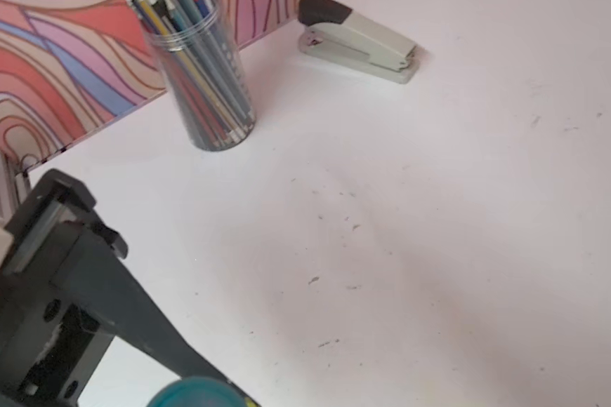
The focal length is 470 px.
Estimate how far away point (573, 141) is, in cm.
42.8
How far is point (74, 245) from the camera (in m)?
0.159
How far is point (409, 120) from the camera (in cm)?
49.0
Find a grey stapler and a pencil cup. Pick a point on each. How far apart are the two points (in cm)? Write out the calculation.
Grey stapler: pixel (343, 37), depth ≈ 53.8 cm
Pencil cup: pixel (198, 55), depth ≈ 45.0 cm
Offset across the image ≈ 16.4 cm
Depth offset = 53.8 − 45.0 = 8.8 cm
Straight-line distance = √(offset across the image² + depth offset²) = √(16.4² + 8.8²) = 18.6 cm
